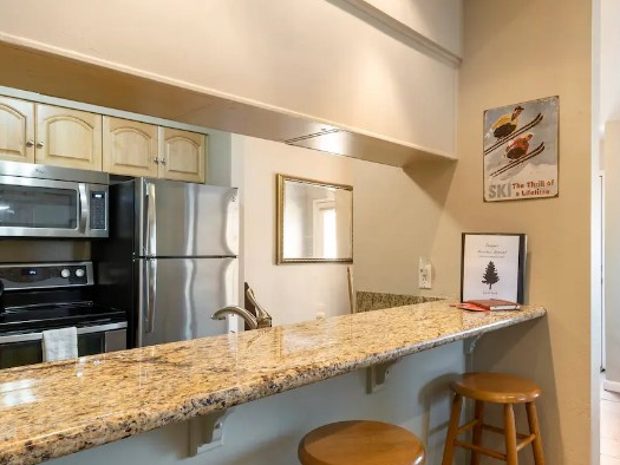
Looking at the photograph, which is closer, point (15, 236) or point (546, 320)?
point (546, 320)

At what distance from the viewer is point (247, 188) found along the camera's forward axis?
3722 millimetres

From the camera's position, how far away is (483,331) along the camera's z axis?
4.73ft

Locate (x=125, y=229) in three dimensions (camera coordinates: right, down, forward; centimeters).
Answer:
(-110, -2, 292)

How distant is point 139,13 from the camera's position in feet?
2.37

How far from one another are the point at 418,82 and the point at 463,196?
58 centimetres

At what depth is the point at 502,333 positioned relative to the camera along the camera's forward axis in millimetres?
1946

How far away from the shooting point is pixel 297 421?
141 centimetres

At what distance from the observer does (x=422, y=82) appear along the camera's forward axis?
1.69 metres

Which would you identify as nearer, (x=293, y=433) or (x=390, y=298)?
(x=293, y=433)

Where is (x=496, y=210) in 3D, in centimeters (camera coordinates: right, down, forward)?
(77, -9, 193)

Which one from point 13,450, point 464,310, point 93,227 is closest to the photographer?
point 13,450

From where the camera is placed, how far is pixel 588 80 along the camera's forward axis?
5.50ft

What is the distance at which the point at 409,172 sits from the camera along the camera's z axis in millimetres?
2223

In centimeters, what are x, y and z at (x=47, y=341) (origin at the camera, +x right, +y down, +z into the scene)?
(-119, 50, 224)

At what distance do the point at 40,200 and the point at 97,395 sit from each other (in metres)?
2.22

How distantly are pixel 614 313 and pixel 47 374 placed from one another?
422 centimetres

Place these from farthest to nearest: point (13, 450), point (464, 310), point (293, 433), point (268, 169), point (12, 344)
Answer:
point (268, 169), point (12, 344), point (464, 310), point (293, 433), point (13, 450)

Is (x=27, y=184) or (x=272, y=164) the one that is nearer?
(x=27, y=184)

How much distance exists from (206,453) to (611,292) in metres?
3.84

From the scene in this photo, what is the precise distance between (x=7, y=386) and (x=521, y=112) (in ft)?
6.00

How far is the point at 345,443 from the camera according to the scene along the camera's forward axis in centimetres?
126

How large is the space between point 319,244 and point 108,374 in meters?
3.29
